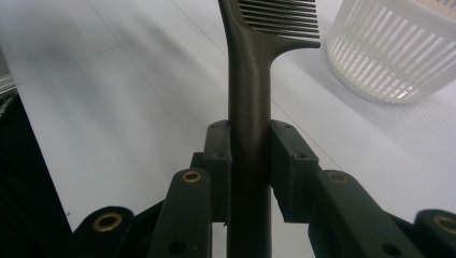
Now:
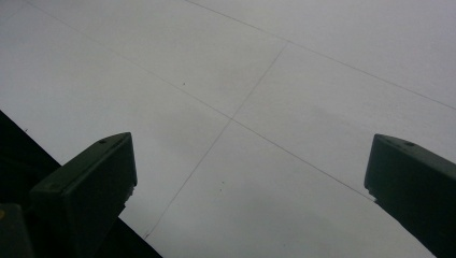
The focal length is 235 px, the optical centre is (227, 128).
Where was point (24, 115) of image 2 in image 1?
[72, 189]
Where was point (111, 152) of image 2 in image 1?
on the gripper
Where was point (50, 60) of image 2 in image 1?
[122, 126]
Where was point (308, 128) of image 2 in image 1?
out of view
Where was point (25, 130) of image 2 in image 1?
[66, 212]
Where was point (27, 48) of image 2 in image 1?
[102, 100]
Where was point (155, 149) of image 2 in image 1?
out of view
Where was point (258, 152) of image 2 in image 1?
out of view
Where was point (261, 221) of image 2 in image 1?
out of view
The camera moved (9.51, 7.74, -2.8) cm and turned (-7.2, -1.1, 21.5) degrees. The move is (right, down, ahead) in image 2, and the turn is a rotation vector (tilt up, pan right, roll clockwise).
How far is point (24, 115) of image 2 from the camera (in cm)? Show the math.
In image 1: (72, 189)
Lens distortion: small
Corrected for the turn = (72, 189) rotated by (7.2, 1.1, -21.5) degrees = (110, 207)
Shift in y = 207 − 115 = 92 px
Pixels from centre = 207 − 128 = 79 px
Depth = (focal length × move down − pixels from centre × move ahead) ÷ shift = (235 × 7.74 − 79 × (-2.8)) ÷ 92 = (1818.9 − (-221.2)) ÷ 92 = 2040.1 ÷ 92 = 22.2 cm
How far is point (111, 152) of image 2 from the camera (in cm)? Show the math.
In image 1: it moves with the camera, so can't triangulate
Depth ≈ 7.4 cm
